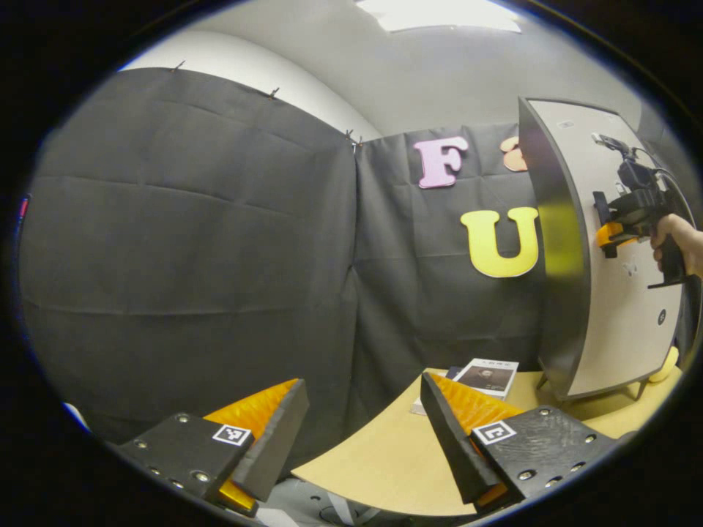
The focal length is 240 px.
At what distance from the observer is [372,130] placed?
8.112 feet

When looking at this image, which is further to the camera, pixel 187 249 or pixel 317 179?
pixel 317 179

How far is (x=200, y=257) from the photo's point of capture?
54.4 centimetres

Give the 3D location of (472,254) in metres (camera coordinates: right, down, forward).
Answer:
(0.512, -0.045, 0.896)

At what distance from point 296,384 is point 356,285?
3.240 ft

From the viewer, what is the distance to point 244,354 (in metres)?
0.600

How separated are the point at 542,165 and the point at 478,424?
0.724 m

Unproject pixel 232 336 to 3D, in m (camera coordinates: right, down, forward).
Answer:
(-0.346, 0.237, 0.584)

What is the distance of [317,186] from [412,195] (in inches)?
18.43

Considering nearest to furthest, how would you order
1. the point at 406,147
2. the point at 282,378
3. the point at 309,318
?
the point at 282,378
the point at 309,318
the point at 406,147

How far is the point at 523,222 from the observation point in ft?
2.577

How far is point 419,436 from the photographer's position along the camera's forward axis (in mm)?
412

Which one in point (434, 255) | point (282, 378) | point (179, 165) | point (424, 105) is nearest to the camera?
point (179, 165)

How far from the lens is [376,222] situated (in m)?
1.126

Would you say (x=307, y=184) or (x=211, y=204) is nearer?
(x=211, y=204)

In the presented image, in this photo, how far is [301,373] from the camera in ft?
2.484

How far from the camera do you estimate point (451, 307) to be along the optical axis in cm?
91.7

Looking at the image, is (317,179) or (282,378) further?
(317,179)

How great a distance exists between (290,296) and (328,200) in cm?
52.9

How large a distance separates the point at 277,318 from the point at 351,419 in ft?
2.437

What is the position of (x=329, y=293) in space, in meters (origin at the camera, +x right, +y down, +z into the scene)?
(-0.089, 0.142, 0.952)

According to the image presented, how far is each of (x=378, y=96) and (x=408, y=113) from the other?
1.515 ft

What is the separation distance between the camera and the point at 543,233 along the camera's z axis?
0.562 meters
